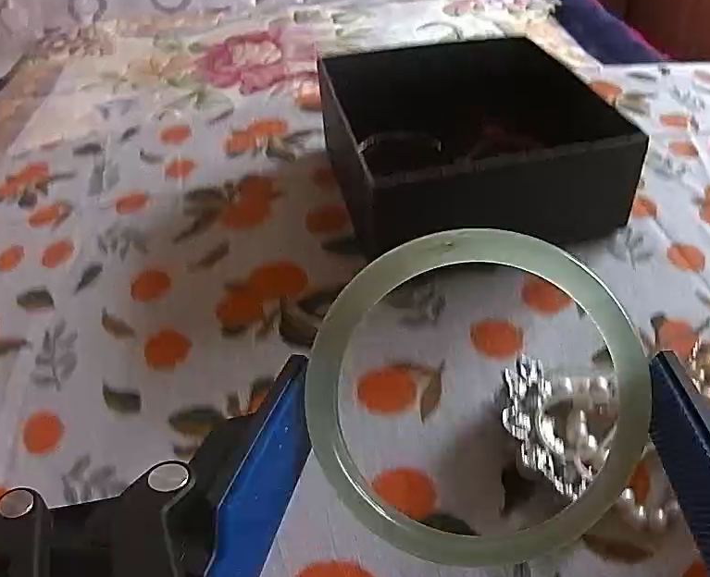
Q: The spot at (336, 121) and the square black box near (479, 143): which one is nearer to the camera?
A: spot at (336, 121)
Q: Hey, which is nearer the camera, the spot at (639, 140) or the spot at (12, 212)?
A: spot at (639, 140)
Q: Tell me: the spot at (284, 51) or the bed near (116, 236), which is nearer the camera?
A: bed near (116, 236)
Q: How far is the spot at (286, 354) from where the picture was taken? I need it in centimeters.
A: 22.7
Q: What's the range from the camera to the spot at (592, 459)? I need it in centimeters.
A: 16.8
